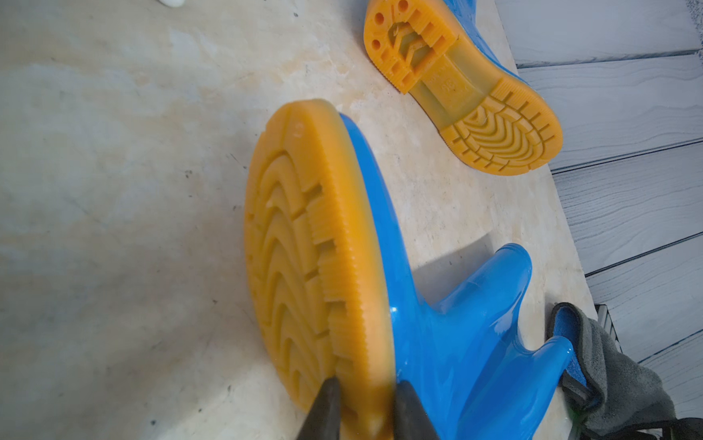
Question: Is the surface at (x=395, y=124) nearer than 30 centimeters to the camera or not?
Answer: yes

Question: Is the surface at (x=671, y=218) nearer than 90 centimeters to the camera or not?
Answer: yes

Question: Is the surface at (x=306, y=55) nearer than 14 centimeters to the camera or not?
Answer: no

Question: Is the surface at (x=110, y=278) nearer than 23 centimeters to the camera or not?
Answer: yes

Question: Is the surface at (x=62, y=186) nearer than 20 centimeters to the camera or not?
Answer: yes

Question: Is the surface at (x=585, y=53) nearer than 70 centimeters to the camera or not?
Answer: yes

